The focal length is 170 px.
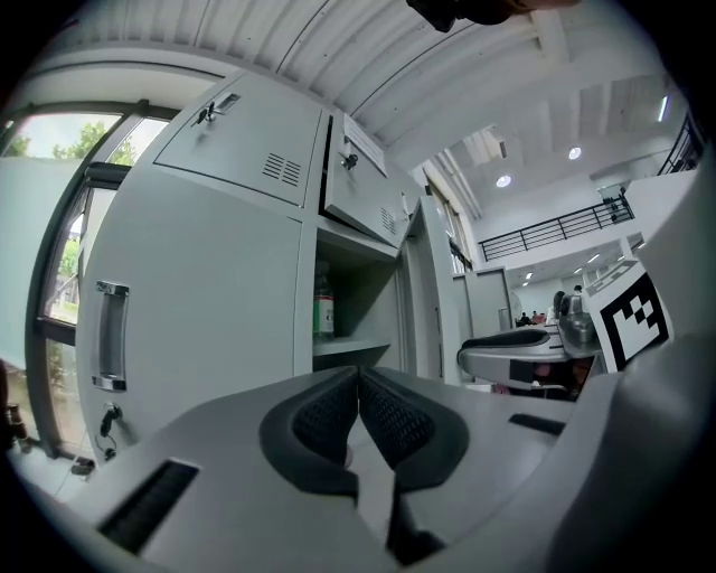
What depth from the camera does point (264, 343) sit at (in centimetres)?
19.6

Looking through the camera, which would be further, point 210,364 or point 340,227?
point 340,227

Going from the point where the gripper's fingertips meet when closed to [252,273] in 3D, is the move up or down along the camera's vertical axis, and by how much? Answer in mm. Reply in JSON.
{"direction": "up", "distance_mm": 65}

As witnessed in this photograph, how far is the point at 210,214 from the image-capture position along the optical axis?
0.562 feet

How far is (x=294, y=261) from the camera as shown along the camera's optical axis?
25.2cm

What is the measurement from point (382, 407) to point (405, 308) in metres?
0.367

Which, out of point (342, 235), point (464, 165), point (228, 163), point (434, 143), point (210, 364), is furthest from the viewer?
point (464, 165)

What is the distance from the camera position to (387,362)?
0.440 meters

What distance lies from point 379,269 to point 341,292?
19.8cm

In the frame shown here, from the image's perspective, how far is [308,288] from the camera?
0.847ft

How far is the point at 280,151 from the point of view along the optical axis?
0.269 metres

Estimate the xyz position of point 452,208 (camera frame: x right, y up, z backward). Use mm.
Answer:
(3806, 2898, -5802)

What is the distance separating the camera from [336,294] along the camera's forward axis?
671 millimetres

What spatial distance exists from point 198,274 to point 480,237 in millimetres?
8241

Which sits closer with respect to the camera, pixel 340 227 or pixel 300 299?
pixel 300 299

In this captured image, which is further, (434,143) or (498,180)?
(498,180)

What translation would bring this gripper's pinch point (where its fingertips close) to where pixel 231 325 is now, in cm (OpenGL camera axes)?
(-15.5, 0.3, -6.1)

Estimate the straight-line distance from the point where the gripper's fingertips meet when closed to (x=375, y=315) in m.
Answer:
0.405

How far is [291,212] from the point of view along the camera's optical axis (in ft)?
0.869

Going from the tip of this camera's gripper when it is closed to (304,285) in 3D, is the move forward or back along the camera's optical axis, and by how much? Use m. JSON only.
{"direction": "forward", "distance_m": 0.145}

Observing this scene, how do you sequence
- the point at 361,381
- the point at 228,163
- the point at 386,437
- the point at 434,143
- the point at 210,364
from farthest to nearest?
1. the point at 434,143
2. the point at 228,163
3. the point at 210,364
4. the point at 361,381
5. the point at 386,437

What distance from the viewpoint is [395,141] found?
1460 millimetres

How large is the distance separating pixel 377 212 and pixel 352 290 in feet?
0.949

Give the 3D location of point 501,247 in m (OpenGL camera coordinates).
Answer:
(5.917, 1.403, -5.525)

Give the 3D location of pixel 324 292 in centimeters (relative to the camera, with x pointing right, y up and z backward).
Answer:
(-7.4, -2.5, -40.9)

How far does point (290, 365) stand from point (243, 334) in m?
0.077

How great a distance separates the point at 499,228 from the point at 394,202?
784.7 centimetres
